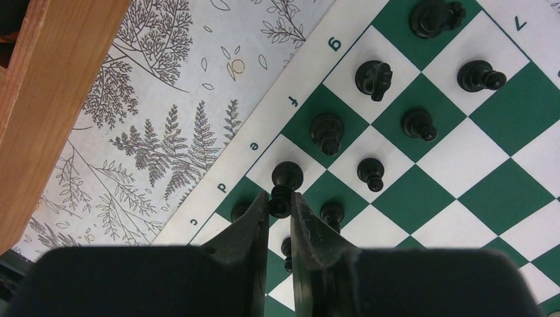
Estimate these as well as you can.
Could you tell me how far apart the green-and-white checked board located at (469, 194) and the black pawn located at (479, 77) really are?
7.3 cm
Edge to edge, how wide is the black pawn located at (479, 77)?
2.1 cm
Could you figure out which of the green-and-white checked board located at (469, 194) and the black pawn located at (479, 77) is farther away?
the green-and-white checked board
